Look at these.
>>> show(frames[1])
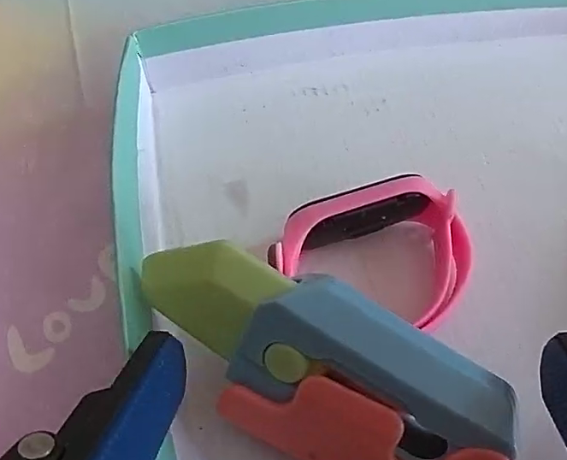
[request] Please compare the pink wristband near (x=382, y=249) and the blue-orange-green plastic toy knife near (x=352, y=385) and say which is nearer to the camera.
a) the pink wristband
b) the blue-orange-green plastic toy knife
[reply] b
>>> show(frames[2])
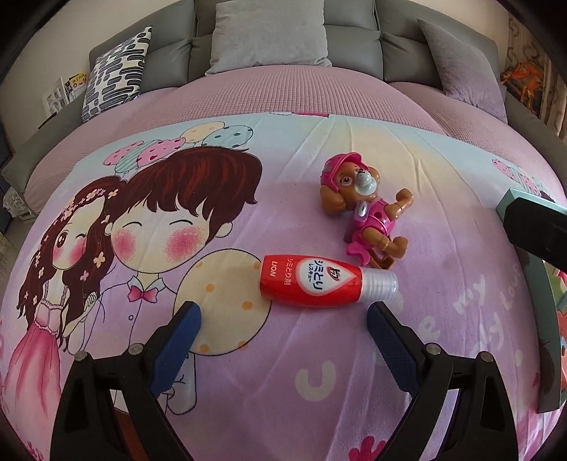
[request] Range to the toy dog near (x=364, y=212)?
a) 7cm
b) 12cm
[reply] b
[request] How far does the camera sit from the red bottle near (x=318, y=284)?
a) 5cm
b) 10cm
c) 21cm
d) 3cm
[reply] b
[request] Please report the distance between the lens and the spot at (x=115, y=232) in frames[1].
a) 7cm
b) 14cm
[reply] b
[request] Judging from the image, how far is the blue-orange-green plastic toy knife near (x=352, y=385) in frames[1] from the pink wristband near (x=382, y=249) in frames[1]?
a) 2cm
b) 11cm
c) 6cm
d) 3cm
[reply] c
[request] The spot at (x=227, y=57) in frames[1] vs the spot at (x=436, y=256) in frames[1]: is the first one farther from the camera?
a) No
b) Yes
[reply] b
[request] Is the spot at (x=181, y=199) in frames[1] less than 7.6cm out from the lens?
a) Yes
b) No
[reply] b
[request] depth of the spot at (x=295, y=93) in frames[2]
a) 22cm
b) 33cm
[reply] b
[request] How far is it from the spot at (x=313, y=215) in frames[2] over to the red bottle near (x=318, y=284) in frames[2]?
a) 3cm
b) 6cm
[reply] b
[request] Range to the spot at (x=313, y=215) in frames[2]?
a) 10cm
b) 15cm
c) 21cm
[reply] b
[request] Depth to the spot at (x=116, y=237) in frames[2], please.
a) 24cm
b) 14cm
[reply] b
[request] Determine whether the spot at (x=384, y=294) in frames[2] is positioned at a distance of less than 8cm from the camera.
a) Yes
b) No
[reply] b
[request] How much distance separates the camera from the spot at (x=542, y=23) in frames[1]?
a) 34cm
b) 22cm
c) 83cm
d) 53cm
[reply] b
